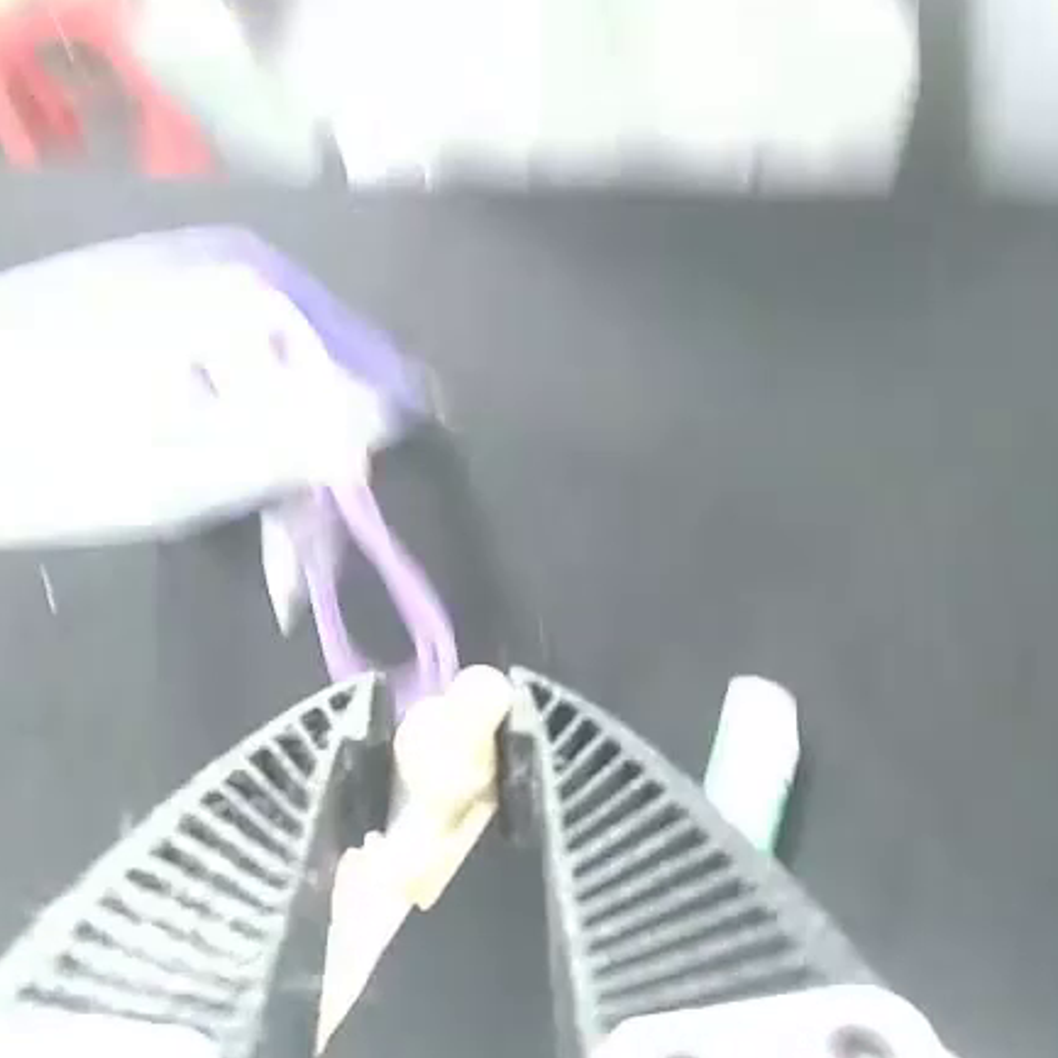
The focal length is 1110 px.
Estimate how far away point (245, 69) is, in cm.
74.5
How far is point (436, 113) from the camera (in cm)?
51.4
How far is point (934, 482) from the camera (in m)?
0.355
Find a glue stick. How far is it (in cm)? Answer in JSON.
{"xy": [753, 758], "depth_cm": 31.7}
